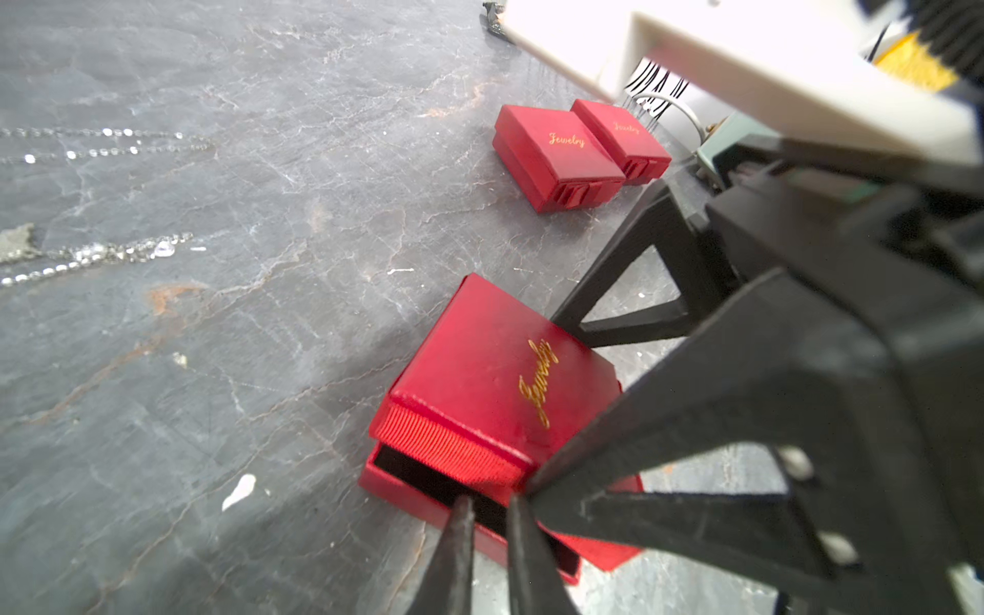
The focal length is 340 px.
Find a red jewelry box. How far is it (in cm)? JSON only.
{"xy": [500, 387], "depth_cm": 11.4}
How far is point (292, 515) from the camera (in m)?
0.121
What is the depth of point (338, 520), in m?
0.126
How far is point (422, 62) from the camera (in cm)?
34.0
